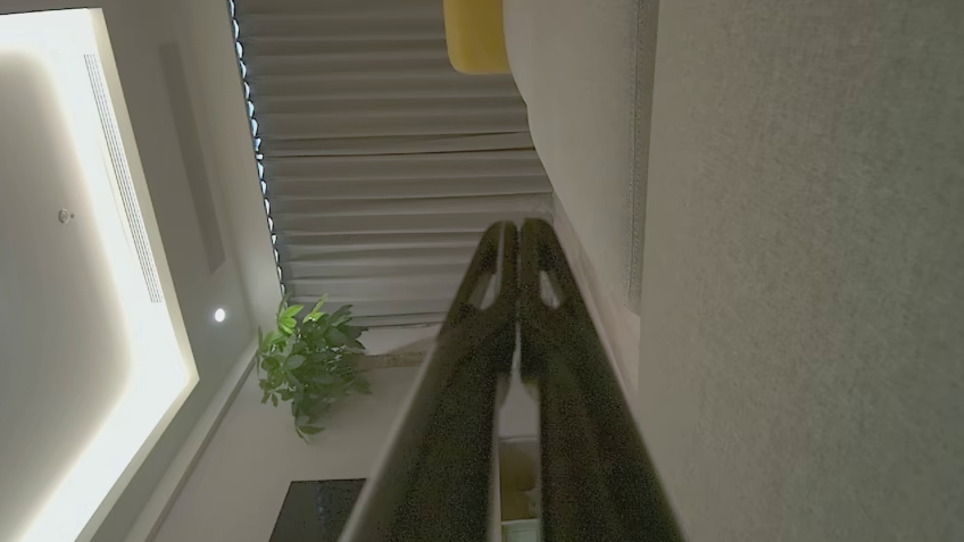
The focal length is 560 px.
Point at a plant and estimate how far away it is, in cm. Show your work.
Position in the image: (308, 359)
Opposite edges: (262, 376), (360, 361)
Size in pixels = sqrt((360 - 262)^2 + (376 - 361)^2) = 99 px
Real size: about 58.1 cm
Depth = focal length * real size / size in pixels = 560 * 58.1 / 99 = 328.6 cm
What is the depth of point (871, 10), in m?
0.157
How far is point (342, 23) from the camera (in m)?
3.551
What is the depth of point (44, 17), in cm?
225.8
